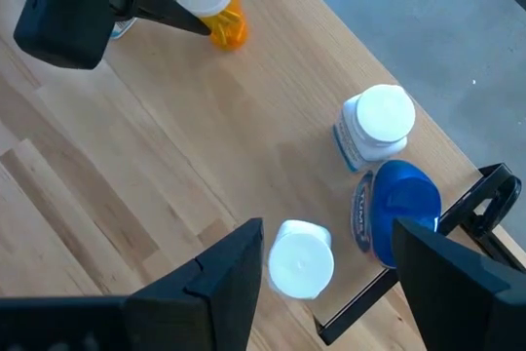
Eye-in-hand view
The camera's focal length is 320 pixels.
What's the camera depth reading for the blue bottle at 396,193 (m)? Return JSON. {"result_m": 0.190}
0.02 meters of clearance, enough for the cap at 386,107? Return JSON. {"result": false}
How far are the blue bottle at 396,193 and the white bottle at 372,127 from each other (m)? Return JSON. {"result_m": 0.045}
